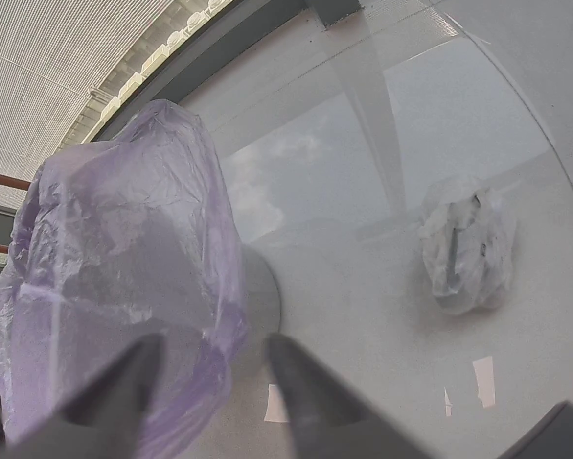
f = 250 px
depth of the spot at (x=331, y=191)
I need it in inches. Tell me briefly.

Depth: 11.4 inches.

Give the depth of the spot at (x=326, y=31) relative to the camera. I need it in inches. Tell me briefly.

Its depth is about 12.9 inches.

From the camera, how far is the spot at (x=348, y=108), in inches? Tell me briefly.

The depth is 11.7 inches.

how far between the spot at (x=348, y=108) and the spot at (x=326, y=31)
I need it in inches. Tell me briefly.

Roughly 6.1 inches in a straight line.

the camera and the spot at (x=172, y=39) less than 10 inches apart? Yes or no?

No

